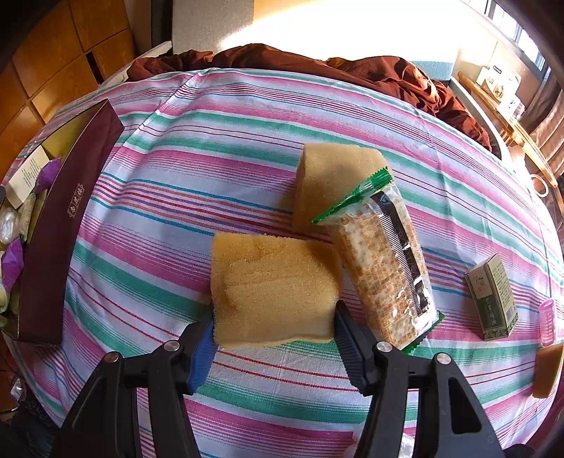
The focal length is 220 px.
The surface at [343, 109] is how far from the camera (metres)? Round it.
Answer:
0.21 metres
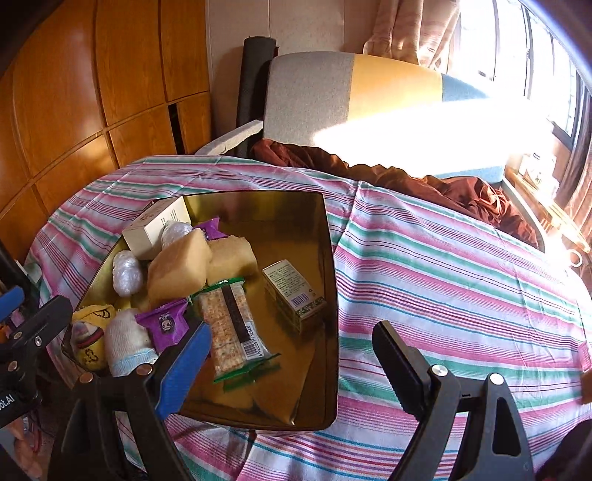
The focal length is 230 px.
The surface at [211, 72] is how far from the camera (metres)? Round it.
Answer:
0.98 metres
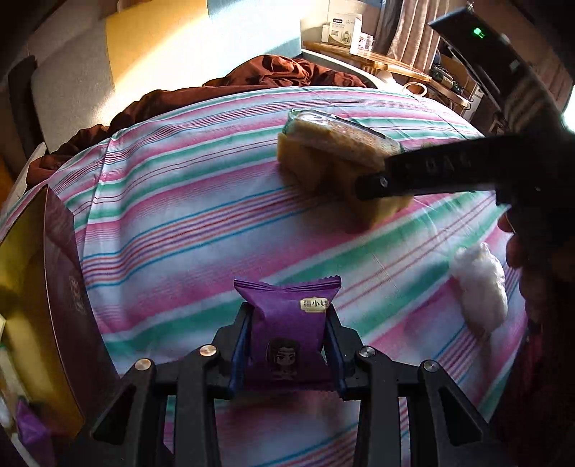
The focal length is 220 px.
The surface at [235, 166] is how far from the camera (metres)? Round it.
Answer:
0.19 metres
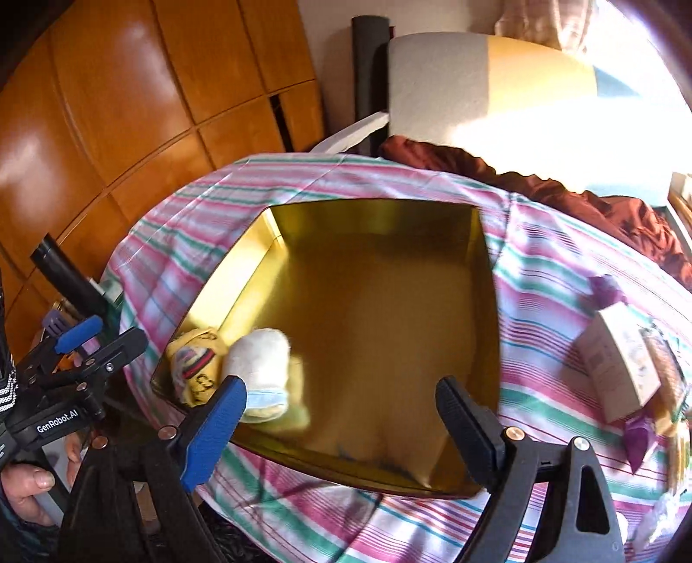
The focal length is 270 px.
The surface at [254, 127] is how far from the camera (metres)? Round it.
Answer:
0.89 metres
